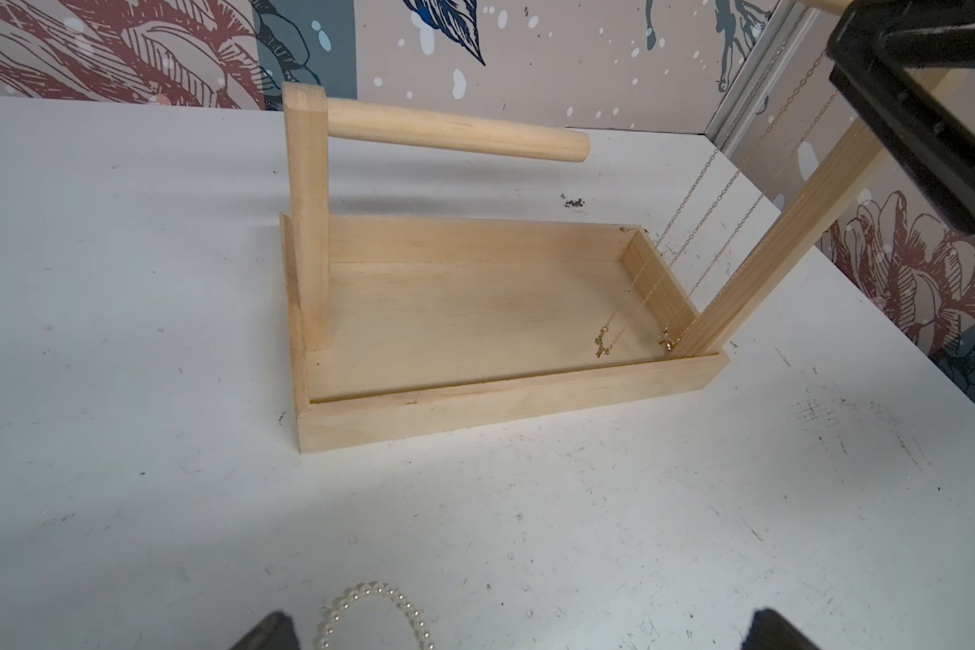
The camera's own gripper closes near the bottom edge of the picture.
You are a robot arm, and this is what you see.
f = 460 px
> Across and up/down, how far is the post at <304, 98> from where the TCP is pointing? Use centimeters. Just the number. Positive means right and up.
-8.6, 9.5
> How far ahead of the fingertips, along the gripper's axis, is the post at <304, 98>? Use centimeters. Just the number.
14.9
